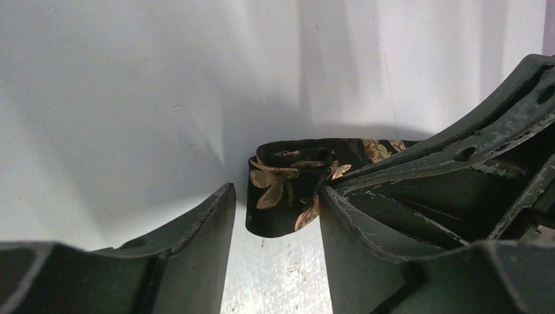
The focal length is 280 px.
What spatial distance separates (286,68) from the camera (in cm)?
16.8

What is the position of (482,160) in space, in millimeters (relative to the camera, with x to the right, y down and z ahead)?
(82, 1, 112)

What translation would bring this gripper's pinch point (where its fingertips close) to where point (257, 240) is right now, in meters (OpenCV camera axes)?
(-0.011, 0.032, 0.021)

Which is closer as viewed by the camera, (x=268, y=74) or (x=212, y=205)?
(x=212, y=205)

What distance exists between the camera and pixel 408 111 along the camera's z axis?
252 millimetres

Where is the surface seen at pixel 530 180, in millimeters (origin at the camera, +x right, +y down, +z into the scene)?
(95, 9, 106)

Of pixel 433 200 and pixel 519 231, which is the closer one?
pixel 519 231

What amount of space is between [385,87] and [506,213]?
13.9 centimetres

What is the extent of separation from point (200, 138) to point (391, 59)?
0.565 ft

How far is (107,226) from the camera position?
12.1 centimetres

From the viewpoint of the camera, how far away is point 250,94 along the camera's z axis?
155 mm

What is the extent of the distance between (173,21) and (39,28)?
49 mm

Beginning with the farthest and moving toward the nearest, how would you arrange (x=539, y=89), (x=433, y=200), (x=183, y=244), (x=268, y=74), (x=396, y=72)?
1. (x=396, y=72)
2. (x=268, y=74)
3. (x=433, y=200)
4. (x=539, y=89)
5. (x=183, y=244)

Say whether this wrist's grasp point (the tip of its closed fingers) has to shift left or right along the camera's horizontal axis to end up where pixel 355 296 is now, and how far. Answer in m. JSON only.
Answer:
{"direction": "right", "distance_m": 0.025}

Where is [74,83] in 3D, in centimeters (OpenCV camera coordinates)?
(-8.0, -2.9, 10.9)

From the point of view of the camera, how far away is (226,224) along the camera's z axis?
0.135 meters

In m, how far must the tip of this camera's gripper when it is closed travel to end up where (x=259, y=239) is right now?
0.040

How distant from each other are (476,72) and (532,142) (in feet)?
0.913

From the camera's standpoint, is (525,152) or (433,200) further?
(433,200)

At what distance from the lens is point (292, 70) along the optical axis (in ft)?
0.562

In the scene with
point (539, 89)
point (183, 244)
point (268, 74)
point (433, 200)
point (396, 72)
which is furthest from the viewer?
point (396, 72)

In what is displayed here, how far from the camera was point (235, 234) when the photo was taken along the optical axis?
0.527 feet

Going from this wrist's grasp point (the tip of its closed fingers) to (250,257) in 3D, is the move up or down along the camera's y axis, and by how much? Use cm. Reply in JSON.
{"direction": "down", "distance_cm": 4.2}

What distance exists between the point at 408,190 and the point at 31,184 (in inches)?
6.41

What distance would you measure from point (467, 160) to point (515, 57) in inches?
16.53

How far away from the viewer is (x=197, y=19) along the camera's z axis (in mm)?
134

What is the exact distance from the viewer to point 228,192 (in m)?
0.136
